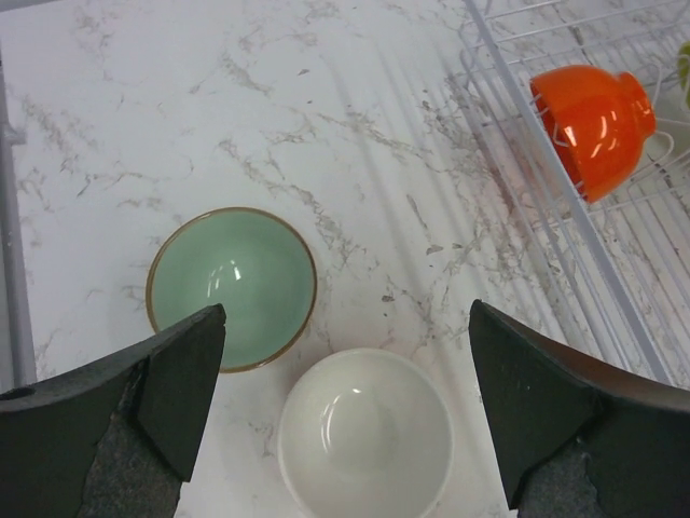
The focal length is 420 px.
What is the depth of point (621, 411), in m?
0.065
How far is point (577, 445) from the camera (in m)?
0.078
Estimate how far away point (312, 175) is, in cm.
39.7
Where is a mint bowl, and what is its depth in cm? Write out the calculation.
Location: (230, 286)
Edge pixels: (165, 243), (304, 328)
Size in pixels = √((304 − 165)² + (328 − 243)²) = 163 px
Actual size ≈ 11.9 cm
Distance = focal length × actual size / size in pixels = 420 × 11.9 / 163 = 30.7 cm
